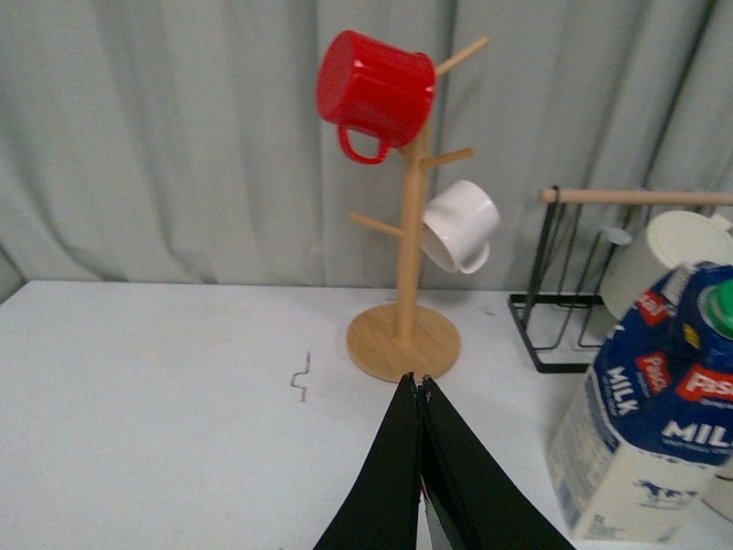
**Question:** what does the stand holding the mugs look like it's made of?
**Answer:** it looks like it's made of light-coloured wood.

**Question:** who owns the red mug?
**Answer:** can't tell from the photo

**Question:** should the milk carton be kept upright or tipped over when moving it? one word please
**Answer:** upright

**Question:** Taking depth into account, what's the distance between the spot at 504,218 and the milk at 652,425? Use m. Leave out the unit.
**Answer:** 0.317

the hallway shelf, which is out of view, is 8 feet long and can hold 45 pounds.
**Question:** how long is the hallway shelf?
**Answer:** the hallway shelf is 8 feet long.

